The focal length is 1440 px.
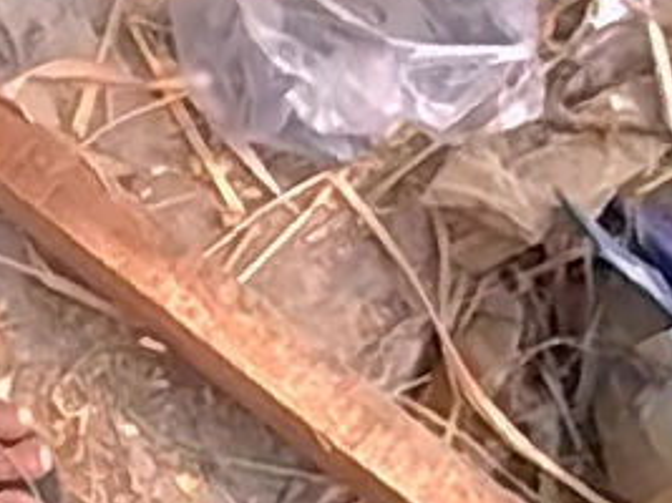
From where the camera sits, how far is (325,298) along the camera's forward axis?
82.5 cm

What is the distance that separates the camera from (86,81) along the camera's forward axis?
32.74 inches

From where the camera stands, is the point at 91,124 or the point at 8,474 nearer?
the point at 8,474

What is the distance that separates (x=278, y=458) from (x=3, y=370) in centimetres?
15.9

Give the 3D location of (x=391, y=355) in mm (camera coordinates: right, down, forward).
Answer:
(30, 59, 827)

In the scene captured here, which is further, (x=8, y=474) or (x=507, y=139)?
(x=507, y=139)

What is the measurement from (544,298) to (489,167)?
109mm

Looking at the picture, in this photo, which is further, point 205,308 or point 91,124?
point 91,124

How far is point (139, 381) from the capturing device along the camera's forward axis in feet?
2.595

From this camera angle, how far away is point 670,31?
2.754 ft

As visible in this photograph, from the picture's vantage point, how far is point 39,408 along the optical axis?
77.7 centimetres

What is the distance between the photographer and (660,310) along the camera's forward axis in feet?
2.636

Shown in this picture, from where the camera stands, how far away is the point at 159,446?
30.79 inches

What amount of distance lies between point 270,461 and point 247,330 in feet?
0.288

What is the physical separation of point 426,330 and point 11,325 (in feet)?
0.781

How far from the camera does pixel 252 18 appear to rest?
775 mm

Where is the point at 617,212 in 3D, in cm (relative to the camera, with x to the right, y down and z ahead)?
(15.7, -2.2, 83.5)

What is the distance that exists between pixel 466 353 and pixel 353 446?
12.9 cm

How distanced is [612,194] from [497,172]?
0.220ft

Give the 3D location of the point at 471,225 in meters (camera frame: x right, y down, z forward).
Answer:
(0.075, -0.015, 0.829)

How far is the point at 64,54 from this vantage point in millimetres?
835
